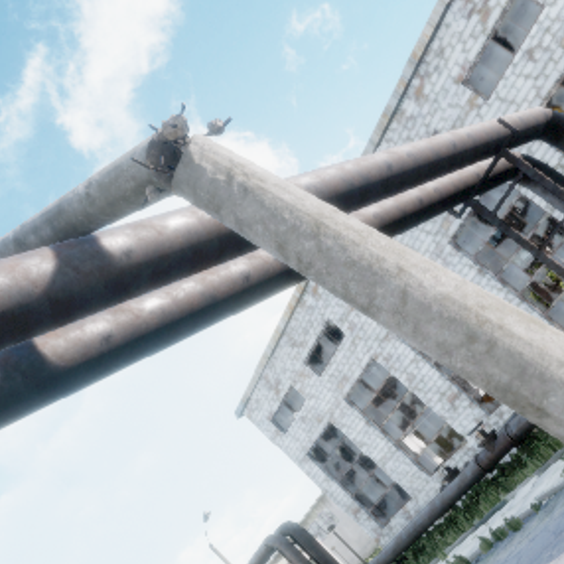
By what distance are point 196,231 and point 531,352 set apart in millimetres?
3369

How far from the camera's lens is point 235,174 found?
368 cm

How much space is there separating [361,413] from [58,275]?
24498 mm

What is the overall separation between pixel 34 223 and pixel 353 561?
213ft

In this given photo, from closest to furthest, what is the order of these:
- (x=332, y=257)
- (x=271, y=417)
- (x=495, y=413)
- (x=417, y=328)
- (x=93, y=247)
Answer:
(x=417, y=328) → (x=332, y=257) → (x=93, y=247) → (x=495, y=413) → (x=271, y=417)

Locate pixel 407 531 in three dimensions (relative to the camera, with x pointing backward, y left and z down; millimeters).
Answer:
(-21910, -4623, 9208)

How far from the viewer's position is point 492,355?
2863 millimetres

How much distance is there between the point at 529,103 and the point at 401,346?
9899 millimetres

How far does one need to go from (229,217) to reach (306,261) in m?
0.57

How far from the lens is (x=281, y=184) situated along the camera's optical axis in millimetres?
3628

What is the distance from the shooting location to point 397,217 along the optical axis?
30.6ft

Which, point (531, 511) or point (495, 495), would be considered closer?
point (531, 511)

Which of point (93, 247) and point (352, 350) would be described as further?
point (352, 350)

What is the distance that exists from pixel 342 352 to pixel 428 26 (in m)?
12.7

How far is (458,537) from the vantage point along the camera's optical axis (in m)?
18.2

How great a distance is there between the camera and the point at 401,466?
26.9 meters

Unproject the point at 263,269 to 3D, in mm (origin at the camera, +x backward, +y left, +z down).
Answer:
(-7128, 195, -91)

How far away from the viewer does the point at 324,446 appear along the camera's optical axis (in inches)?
1278

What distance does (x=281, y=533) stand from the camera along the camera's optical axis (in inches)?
1108

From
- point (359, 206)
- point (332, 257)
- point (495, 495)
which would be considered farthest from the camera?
point (495, 495)

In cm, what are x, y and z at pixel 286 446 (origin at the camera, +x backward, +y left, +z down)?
(-3125, -29, 852)

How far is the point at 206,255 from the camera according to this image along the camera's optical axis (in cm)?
562

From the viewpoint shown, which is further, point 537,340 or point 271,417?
point 271,417
